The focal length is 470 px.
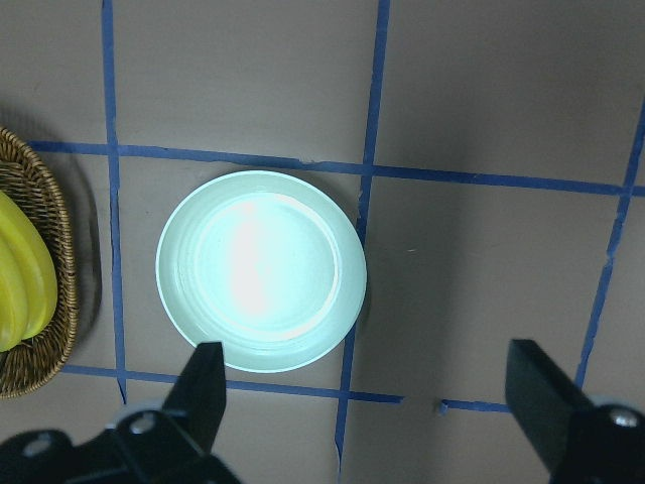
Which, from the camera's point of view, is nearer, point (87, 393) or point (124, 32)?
point (124, 32)

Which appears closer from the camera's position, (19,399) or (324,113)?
(324,113)

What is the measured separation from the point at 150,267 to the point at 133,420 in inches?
15.71

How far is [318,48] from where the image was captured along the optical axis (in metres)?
0.412

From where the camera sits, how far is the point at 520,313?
1.534ft

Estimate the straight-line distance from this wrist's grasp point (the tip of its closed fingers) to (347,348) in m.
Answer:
0.335

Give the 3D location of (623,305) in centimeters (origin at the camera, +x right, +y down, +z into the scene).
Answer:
(28.8, 6.4, 46.1)

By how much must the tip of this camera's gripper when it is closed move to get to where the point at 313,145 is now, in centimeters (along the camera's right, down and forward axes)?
(-2.7, -12.6, 27.5)

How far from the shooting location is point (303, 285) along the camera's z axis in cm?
46.2

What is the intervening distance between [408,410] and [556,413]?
16.38 inches

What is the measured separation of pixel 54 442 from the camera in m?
0.094

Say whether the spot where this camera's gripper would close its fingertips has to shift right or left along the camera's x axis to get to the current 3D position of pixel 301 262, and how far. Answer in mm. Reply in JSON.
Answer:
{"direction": "left", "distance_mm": 39}

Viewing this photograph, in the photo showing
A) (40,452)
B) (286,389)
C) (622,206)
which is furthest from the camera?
(286,389)

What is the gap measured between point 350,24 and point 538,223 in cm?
25.0

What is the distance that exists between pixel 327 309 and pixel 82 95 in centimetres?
30.3

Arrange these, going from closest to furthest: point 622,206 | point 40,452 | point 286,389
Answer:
point 40,452 → point 622,206 → point 286,389

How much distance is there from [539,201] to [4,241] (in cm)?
48.3

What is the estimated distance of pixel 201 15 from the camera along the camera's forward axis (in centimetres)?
40.9

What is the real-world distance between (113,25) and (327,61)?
7.52 inches

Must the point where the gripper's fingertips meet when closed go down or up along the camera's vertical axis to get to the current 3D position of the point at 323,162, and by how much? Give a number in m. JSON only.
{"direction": "up", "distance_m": 0.111}

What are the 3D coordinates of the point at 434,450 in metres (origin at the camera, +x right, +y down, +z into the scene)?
(0.114, 0.229, 0.514)

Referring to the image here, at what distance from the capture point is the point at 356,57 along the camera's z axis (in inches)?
16.25

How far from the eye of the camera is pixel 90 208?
458 mm

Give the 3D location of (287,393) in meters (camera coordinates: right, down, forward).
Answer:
(-0.046, 0.164, 0.503)

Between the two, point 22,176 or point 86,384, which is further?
point 86,384

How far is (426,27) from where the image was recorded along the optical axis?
0.404 meters

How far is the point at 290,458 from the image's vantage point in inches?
20.64
